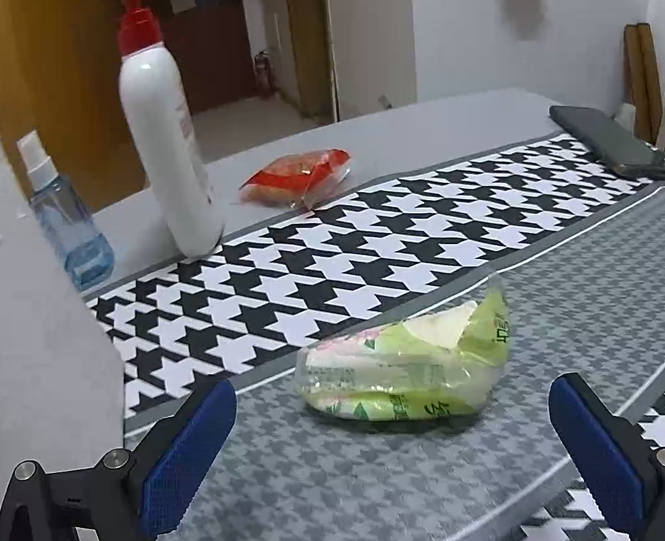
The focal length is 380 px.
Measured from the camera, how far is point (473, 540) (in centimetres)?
10.7

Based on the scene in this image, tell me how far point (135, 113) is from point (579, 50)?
1.882m

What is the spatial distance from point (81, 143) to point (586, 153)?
5.578 feet

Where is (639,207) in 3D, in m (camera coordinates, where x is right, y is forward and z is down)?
(0.243, 0.230, -0.051)

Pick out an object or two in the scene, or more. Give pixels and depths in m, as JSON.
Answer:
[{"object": "small blue spray bottle", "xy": [66, 219], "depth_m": 0.239}, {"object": "white pump bottle", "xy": [165, 144], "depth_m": 0.209}, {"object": "black phone", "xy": [611, 141], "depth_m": 0.293}, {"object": "houndstooth tablecloth", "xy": [451, 232], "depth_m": 0.239}, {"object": "green plastic packet", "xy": [410, 367], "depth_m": 0.137}, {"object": "red snack packet", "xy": [299, 168], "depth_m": 0.289}]

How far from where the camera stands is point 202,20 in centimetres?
280.6

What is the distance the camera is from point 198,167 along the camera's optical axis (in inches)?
9.51

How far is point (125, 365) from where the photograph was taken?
0.200 meters

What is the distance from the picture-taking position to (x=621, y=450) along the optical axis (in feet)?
0.194

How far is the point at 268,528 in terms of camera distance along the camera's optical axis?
4.93 inches

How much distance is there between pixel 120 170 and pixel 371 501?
2.161 metres

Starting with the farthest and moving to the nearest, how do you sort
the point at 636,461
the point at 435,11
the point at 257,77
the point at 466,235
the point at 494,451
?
the point at 257,77, the point at 435,11, the point at 466,235, the point at 494,451, the point at 636,461

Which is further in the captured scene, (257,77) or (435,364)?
(257,77)

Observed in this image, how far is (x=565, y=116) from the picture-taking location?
1.132 feet

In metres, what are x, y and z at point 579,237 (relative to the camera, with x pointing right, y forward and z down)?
(0.164, 0.216, -0.022)

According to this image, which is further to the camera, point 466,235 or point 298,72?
point 298,72

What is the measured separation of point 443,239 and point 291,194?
11.7 cm

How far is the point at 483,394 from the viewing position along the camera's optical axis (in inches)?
5.20
